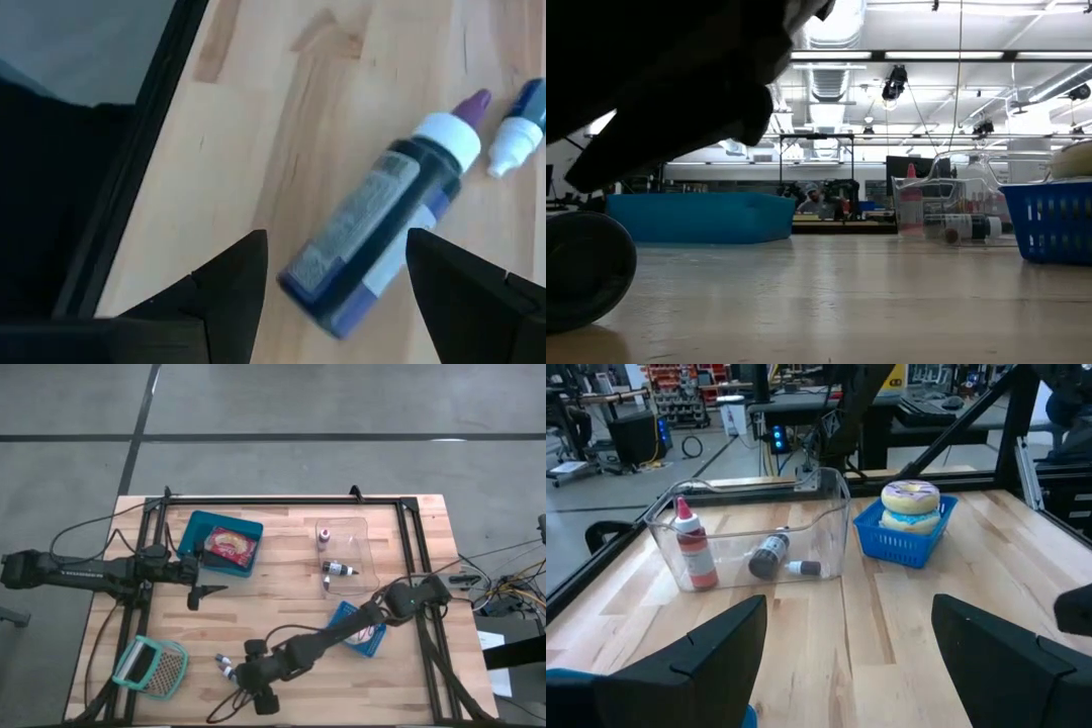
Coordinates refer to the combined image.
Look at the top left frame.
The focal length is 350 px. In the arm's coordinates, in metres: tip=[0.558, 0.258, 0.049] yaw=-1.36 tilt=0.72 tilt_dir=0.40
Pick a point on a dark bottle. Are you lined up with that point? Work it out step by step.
Dark bottle: pixel (383, 230)
Going straight down, the gripper lands at: (348, 254)
Gap right in the picture ≈ 0.013 m
Gap up in the picture ≈ 0.008 m
Picture right, in the arm's axes = (cos(yaw), sin(yaw)) = (cos(-1.36), sin(-1.36)) = (0.209, -0.978)
Picture up, in the arm's axes = (-sin(yaw), cos(yaw)) = (0.978, 0.209)
Move = gap right × picture right + gap up × picture up = 0.013 × (0.209, -0.978) + 0.008 × (0.978, 0.209) = (0.011, -0.011) m
Goal = tip + move = (0.558, 0.258) + (0.011, -0.011) = (0.569, 0.247) m
Distance to move = √(0.011² + (-0.011)²) = 0.016 m
Lined up (within 0.02 m)? 0.016 < 0.02, so yes
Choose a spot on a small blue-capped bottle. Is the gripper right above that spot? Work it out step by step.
Small blue-capped bottle: pixel (527, 121)
Going straight down, the gripper lands at: (348, 254)
Gap right in the picture ≈ 0.077 m
Gap up in the picture ≈ 0.057 m
Picture right, in the arm's axes = (cos(yaw), sin(yaw)) = (cos(-1.36), sin(-1.36)) = (0.209, -0.978)
Picture up, in the arm's axes = (-sin(yaw), cos(yaw)) = (0.978, 0.209)
Move = gap right × picture right + gap up × picture up = 0.077 × (0.209, -0.978) + 0.057 × (0.978, 0.209) = (0.072, -0.063) m
Goal = tip + move = (0.558, 0.258) + (0.072, -0.063) = (0.630, 0.195) m
Distance to move = √(0.072² + (-0.063)²) = 0.096 m
Lined up (within 0.02 m)? 0.096 ≥ 0.02, so no
